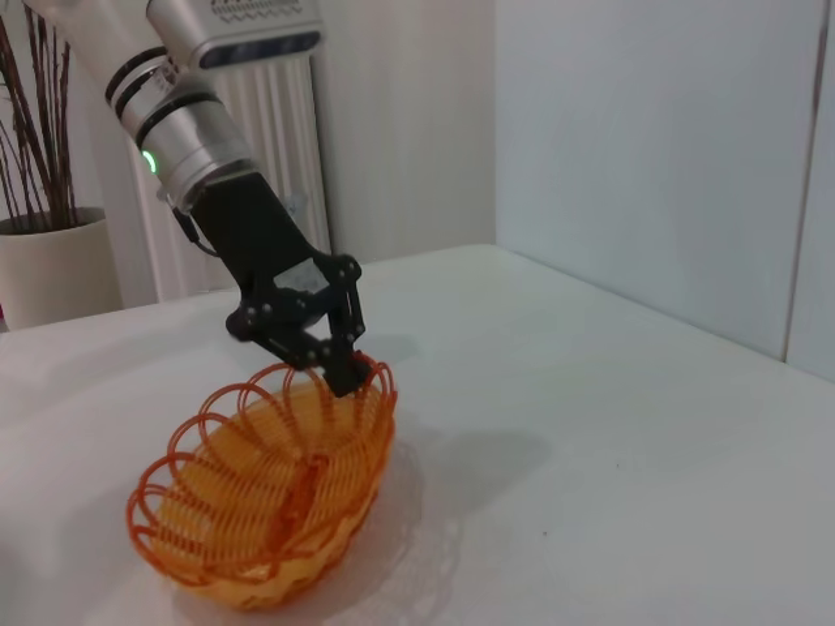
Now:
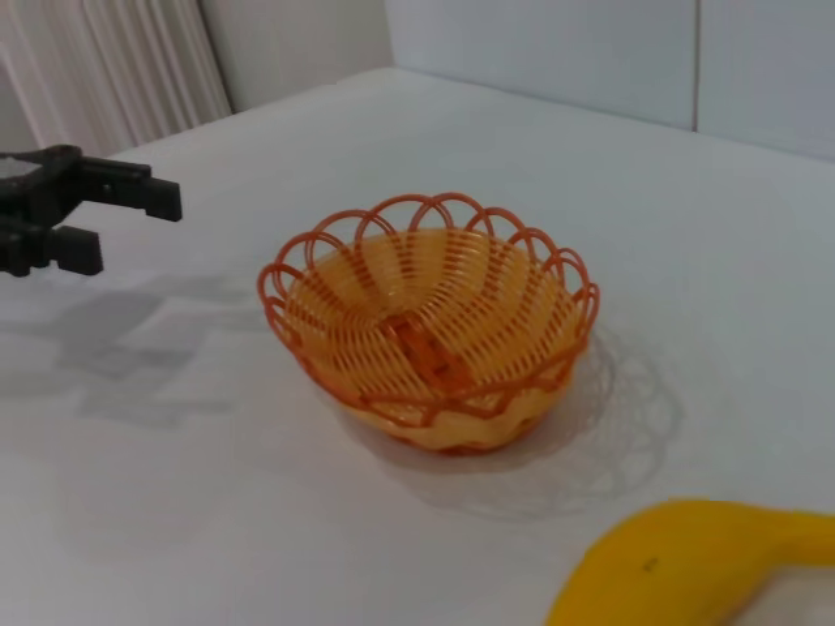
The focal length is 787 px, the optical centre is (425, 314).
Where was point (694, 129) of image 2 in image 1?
[782, 360]
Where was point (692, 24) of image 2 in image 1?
[789, 264]
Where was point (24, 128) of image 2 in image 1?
[142, 238]
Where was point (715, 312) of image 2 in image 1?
[793, 560]
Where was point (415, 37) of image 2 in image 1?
[519, 223]
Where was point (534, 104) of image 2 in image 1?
[625, 305]
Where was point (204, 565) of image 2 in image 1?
out of view
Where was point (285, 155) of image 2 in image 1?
[385, 317]
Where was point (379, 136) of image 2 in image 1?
[474, 312]
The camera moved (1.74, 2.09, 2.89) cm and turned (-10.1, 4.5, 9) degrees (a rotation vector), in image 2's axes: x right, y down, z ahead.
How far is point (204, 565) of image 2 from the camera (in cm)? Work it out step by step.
Same point in image 1: out of view, so can't triangulate
Depth by eye ≈ 27.4 cm
